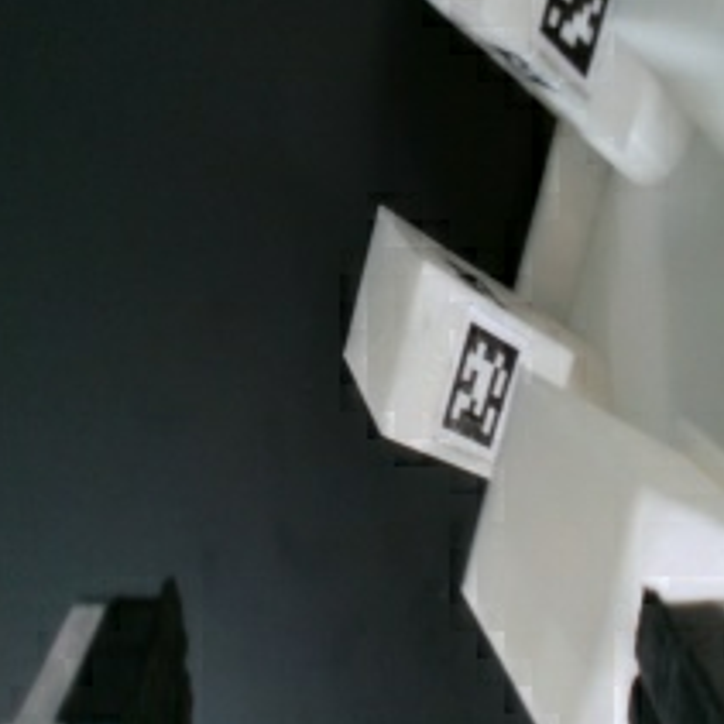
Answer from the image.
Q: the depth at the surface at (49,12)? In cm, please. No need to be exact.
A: 18 cm
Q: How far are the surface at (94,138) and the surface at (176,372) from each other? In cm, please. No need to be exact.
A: 5 cm
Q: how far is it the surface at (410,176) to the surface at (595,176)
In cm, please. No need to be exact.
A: 7 cm
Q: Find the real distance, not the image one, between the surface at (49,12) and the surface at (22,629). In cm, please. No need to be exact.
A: 13 cm
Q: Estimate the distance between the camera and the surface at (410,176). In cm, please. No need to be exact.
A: 20 cm
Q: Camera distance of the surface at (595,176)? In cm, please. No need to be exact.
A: 20 cm
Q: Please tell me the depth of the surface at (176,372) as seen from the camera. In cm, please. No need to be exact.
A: 20 cm
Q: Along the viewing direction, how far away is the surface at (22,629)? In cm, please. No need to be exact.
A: 21 cm
